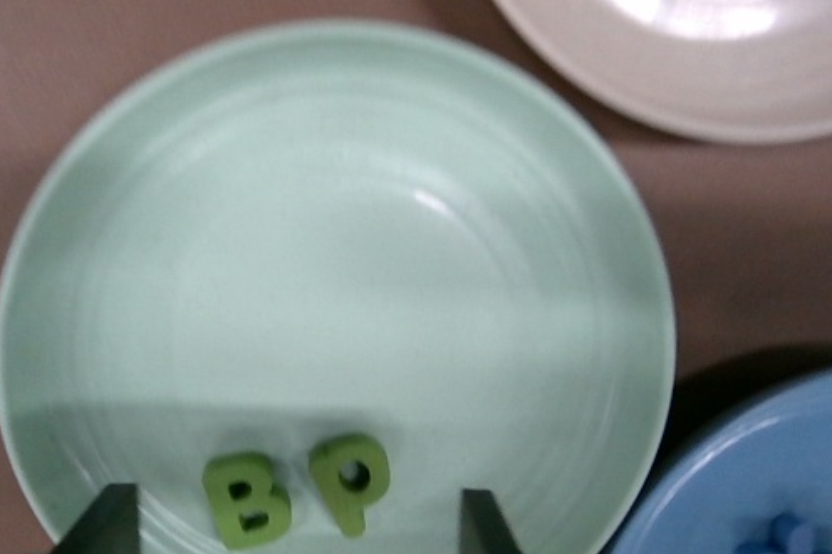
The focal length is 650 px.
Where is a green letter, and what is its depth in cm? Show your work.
Pixel: (252, 506)
Edge pixels: (234, 455), (262, 543)
Size in the image = sqrt((262 - 234)^2 + (543 - 455)^2) = 92 px
Actual size: about 3.1 cm
Distance from the camera = focal length * actual size / size in the image = 650 * 3.1 / 92 = 21.9 cm
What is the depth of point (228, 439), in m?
0.212
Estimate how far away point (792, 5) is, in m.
0.194
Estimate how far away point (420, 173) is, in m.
0.197
